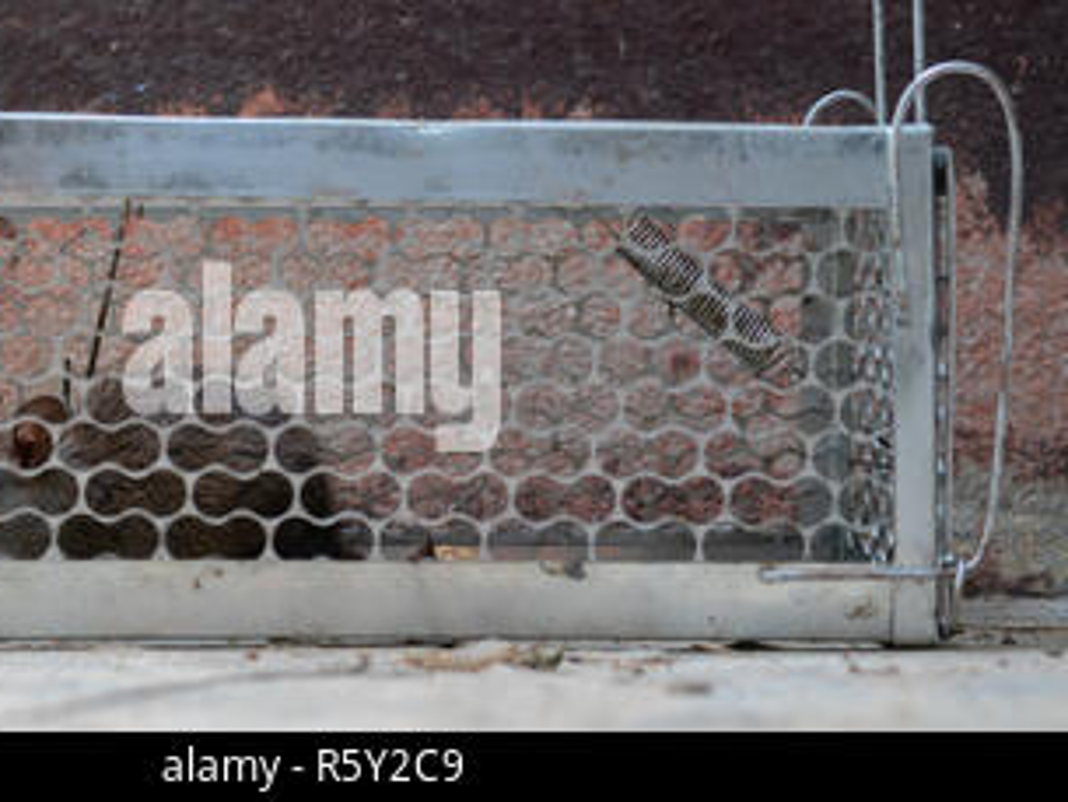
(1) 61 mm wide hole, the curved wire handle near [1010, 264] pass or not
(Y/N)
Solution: Y
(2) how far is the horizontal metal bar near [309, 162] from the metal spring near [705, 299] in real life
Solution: Around 97 mm.
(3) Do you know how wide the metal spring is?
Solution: It's about 9 mm across.
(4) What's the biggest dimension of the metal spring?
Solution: It's 50 mm long.
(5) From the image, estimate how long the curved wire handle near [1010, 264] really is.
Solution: It comes to about 110 mm.
